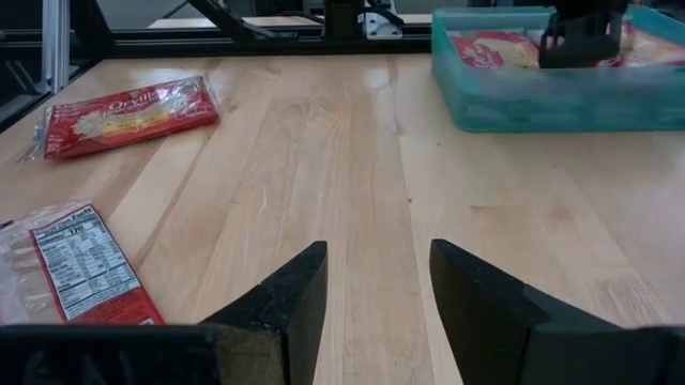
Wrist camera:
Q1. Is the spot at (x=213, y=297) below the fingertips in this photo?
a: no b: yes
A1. b: yes

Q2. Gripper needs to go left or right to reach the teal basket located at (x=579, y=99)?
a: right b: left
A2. a: right

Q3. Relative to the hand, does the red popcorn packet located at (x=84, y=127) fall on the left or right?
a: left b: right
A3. a: left

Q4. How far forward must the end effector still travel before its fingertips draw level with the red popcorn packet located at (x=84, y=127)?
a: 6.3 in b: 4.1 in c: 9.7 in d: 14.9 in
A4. c: 9.7 in

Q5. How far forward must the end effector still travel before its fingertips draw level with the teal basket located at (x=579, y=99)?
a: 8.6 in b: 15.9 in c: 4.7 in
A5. a: 8.6 in

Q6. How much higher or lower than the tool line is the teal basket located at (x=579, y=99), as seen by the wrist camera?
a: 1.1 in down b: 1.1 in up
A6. b: 1.1 in up

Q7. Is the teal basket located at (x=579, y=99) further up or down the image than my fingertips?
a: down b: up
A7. b: up

